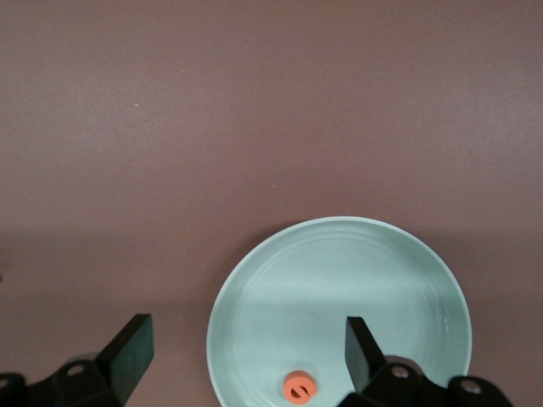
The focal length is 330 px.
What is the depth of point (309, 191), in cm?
25.8
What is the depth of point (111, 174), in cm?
25.5
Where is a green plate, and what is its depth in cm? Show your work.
Position in the image: (356, 280)
Opposite edges: (207, 333), (461, 289)
Size in the image = √((461 − 207)² + (333 − 289)²) = 258 px
Physical size ≈ 18.8 cm
Depth = focal length × physical size ÷ size in the image = 330 × 18.8 ÷ 258 = 24.0 cm
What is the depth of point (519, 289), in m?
0.266
